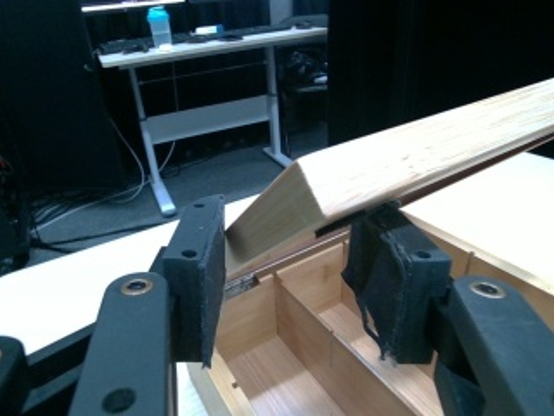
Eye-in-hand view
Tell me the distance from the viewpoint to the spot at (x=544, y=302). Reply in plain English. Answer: Estimated at 257 mm.
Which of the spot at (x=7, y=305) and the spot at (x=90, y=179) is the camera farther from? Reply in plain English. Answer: The spot at (x=90, y=179) is more distant.
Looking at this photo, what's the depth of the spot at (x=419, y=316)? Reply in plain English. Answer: Close to 80 mm.
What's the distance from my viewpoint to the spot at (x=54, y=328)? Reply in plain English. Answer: Looks like 353 mm.
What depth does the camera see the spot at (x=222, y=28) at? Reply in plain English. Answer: The camera is 2045 mm from the spot at (x=222, y=28).
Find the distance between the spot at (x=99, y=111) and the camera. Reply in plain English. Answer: 1667 mm, roughly.
